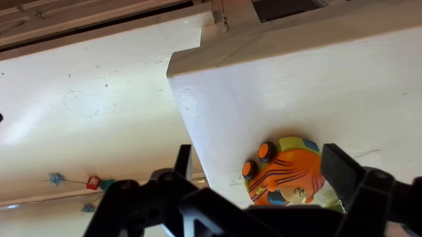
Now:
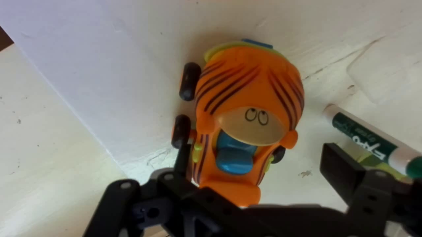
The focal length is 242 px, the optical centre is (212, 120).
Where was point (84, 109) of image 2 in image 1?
[200, 144]
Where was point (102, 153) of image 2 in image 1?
[159, 120]
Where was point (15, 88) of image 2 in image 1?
[111, 64]
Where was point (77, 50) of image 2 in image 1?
[211, 121]
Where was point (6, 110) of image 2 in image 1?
[99, 76]
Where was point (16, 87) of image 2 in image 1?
[112, 63]
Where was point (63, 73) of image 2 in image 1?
[198, 128]
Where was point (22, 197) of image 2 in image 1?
[92, 132]
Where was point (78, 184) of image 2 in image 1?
[135, 135]
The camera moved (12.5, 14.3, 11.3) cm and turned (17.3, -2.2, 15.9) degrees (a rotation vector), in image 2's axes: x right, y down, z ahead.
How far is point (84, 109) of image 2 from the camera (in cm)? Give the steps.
Same point in image 1: (200, 144)
Lens distortion: small
Corrected for the turn = (200, 144) rotated by (-17.3, 2.2, -15.9) degrees = (227, 223)
Disparity in x = 227 − 84 = 143 px
Pixels from centre = 227 − 212 = 15 px
Depth = (focal length × move right − pixels from centre × move ahead) / disparity = (242 × 12.5 − 15 × 11.3) / 143 = (3025 − 169.5) / 143 = 2855.5 / 143 = 20.0 cm
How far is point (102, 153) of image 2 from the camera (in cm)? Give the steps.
Same point in image 1: (159, 120)
Lens distortion: small
Corrected for the turn = (159, 120) rotated by (-17.3, 2.2, -15.9) degrees = (179, 208)
Disparity in x = 179 − 102 = 77 px
Pixels from centre = 179 − 212 = -33 px
Depth = (focal length × move right − pixels from centre × move ahead) / disparity = (242 × 12.5 − (-33) × 11.3) / 77 = (3025 − (-372.9)) / 77 = 3397.9 / 77 = 44.1 cm
